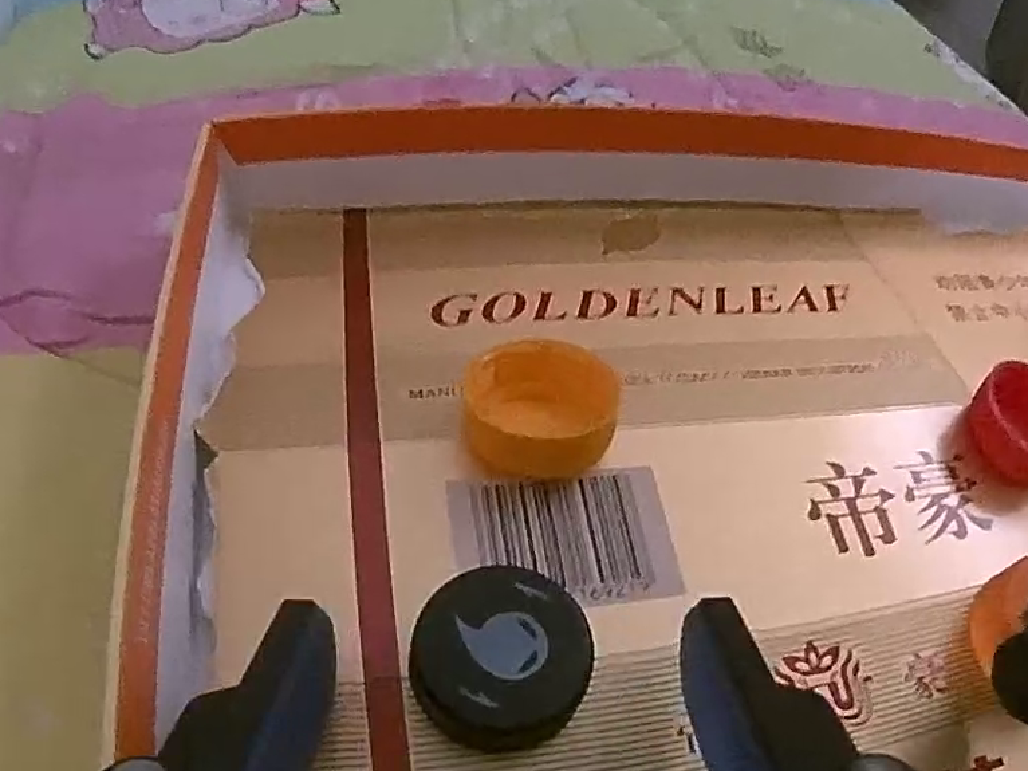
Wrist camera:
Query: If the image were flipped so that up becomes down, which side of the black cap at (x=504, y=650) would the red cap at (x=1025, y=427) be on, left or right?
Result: Right
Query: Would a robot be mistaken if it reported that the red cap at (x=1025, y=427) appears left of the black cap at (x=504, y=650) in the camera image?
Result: Yes
